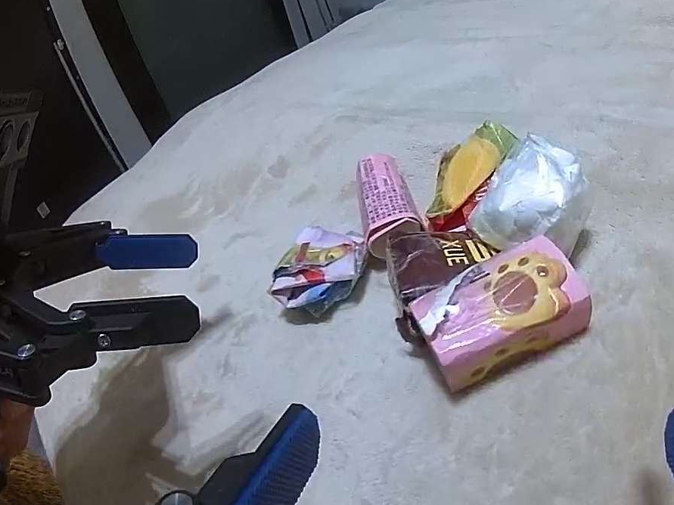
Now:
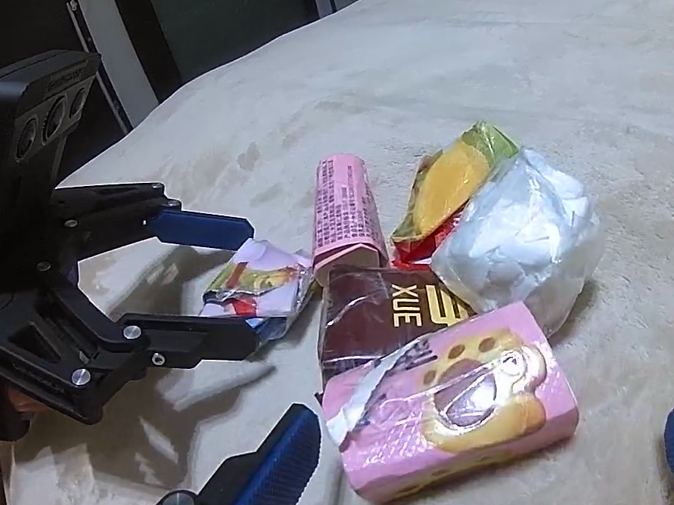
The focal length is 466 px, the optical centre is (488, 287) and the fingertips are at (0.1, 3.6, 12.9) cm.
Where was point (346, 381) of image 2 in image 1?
[425, 298]
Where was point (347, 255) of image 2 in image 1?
[397, 227]
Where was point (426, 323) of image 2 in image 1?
[472, 262]
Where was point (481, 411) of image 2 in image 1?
[526, 301]
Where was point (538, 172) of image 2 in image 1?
[542, 149]
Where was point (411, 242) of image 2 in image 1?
[444, 215]
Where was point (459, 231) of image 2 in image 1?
[490, 195]
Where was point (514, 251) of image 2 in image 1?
[531, 203]
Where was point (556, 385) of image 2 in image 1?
[575, 281]
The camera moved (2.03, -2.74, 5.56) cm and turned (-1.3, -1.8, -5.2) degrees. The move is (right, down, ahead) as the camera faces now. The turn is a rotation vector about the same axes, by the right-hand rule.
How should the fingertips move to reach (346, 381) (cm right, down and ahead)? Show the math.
Same point in image 1: (425, 298)
Lens distortion: small
With the camera's turn undone = (425, 298) rotated by (1.3, 1.8, 5.2) degrees = (440, 282)
Parallax in y = 282 - 381 = -99 px
Pixels from centre = 282 - 287 = -5 px
Depth = (focal length * move down - pixels from centre * move ahead) / parallax = (466 * (-2.74) - (-5) * 5.56) / (-99) = (-1276.84 - (-27.8)) / (-99) = -1249.04 / (-99) = 12.6 cm
Right of the camera ≈ -4.0 cm
Down from the camera ≈ 2.7 cm
From the fingertips = (right, down, depth) - fingertips = (-4.0, 2.7, 12.6) - (0.1, 3.6, 12.9) = (-4.1, -0.9, -0.3) cm
Between the fingers? maybe
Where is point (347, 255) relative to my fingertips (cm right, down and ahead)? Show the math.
Same point in image 1: (397, 227)
Lens distortion: small
With the camera's turn undone = (397, 227) rotated by (1.3, 1.8, 5.2) degrees = (418, 209)
Parallax in x = 418 - 347 = 71 px
Pixels from centre = 418 - 488 = -70 px
Depth = (focal length * move right - pixels from centre * move ahead) / parallax = (466 * 2.03 - (-70) * 5.56) / 71 = (945.98 - (-389.2)) / 71 = 1335.18 / 71 = 18.8 cm
Right of the camera ≈ -5.9 cm
Down from the camera ≈ -1.3 cm
From the fingertips = (right, down, depth) - fingertips = (-5.9, -1.3, 18.8) - (0.1, 3.6, 12.9) = (-6.0, -4.9, 5.9) cm
Between the fingers? no
